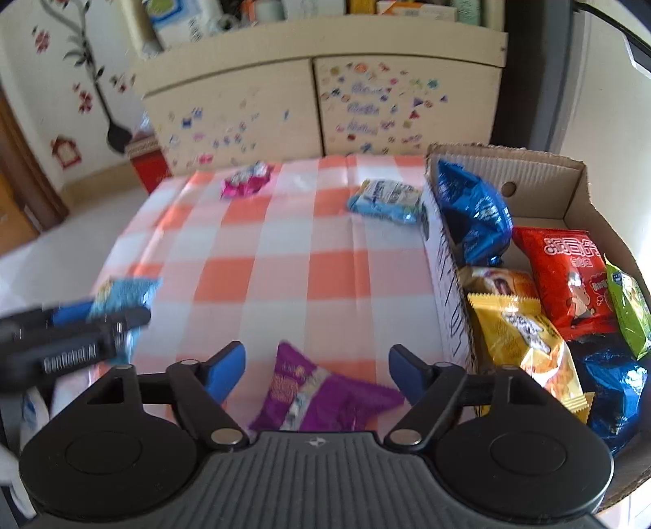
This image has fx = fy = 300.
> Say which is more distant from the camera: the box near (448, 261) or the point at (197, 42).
The point at (197, 42) sits farther back.
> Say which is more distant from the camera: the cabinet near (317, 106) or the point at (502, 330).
The cabinet near (317, 106) sits farther back.
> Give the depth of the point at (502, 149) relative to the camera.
Estimated at 22.1 cm.
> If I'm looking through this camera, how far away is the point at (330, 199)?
Roughly 34.1 cm.
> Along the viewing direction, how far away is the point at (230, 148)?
Estimated at 42.1 cm.
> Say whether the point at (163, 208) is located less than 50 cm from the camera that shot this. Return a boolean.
true
